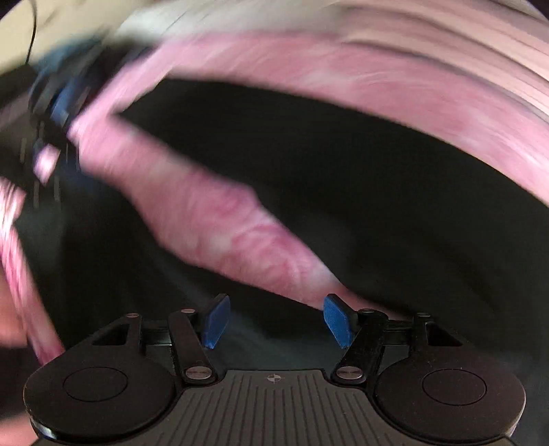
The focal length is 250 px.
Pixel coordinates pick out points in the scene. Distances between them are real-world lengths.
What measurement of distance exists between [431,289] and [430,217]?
7.9 cm

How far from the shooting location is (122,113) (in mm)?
428

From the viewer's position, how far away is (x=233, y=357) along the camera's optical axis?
200 mm

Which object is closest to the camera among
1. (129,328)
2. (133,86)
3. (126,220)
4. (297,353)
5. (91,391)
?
(91,391)

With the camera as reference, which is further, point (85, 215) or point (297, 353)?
point (85, 215)

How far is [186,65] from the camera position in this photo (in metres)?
0.486

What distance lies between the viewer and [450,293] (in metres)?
0.188

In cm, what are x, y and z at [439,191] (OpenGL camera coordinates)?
(19.1, 5.2, -24.2)

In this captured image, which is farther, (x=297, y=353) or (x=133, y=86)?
(x=133, y=86)

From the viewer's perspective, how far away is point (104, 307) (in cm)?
23.4

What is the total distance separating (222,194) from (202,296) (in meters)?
0.118

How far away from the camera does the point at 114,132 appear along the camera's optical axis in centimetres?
39.7

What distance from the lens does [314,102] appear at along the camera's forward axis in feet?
1.123

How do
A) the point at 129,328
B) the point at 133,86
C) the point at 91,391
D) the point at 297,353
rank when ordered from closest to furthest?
the point at 91,391 < the point at 129,328 < the point at 297,353 < the point at 133,86

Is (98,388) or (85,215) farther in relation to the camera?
(85,215)

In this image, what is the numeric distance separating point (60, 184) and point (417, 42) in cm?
78.3

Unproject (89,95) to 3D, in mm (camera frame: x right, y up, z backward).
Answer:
(-569, 440, -546)

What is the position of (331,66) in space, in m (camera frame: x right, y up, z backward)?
(0.113, 0.323, -0.396)

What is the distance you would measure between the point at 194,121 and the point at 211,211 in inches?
7.44

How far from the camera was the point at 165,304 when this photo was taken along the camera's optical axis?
227mm

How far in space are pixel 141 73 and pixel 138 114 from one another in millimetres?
261

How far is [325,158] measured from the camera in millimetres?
285

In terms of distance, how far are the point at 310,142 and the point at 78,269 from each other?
340 millimetres
